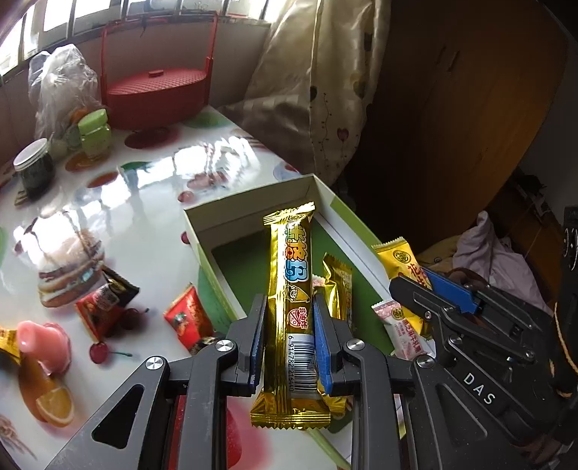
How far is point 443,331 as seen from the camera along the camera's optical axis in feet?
0.30

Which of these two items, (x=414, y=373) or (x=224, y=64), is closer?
(x=414, y=373)

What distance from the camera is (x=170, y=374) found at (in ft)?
0.20

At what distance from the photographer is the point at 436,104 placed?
575mm

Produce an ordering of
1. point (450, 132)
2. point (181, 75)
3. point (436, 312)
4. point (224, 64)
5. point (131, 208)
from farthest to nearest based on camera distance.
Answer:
1. point (450, 132)
2. point (224, 64)
3. point (181, 75)
4. point (131, 208)
5. point (436, 312)

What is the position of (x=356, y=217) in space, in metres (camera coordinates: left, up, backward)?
(-0.066, 0.017, -0.222)

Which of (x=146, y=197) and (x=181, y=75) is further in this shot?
(x=181, y=75)

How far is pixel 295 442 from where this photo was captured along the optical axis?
0.12 metres

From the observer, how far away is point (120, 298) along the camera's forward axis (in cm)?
13.4

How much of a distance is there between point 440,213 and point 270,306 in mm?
880

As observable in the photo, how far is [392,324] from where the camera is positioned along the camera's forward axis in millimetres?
175

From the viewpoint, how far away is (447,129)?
593 millimetres

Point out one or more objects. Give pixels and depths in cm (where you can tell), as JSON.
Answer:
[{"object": "gold candy", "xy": [0, 340]}, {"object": "green-bottomed white box", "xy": [247, 215], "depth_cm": 23.1}, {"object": "pink jelly cup", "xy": [44, 340]}, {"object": "curtain", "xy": [326, 83], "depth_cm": 51.3}, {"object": "long gold snack bar", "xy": [290, 276], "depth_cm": 11.3}, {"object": "plastic bag", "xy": [63, 87]}]

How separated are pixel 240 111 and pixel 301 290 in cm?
61.2

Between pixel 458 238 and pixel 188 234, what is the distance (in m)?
0.90

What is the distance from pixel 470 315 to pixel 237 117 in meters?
0.66

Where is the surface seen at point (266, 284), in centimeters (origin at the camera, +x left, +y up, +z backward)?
(1.9, -4.2, -19.3)

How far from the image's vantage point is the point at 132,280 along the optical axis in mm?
163
